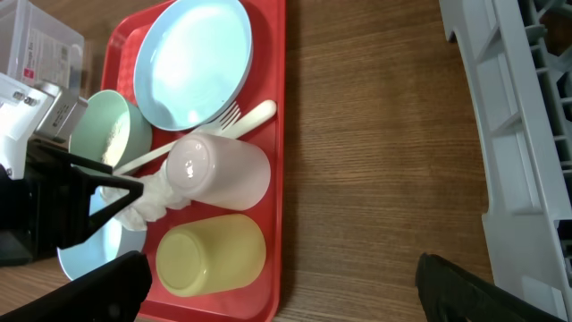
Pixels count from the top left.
Left or right: where is the white cup @ (217, 165) relative to the jaws?
(1) left
(2) right
Answer: (1)
Teleop check: in the wrist view, should I jog up or down to line up with the red tray @ (247, 303), and how far?
(1) up by 183 millimetres
(2) down by 183 millimetres
Answer: (2)
To center the gripper on the plate @ (195, 53), go left or right?
(1) left
(2) right
Answer: (1)
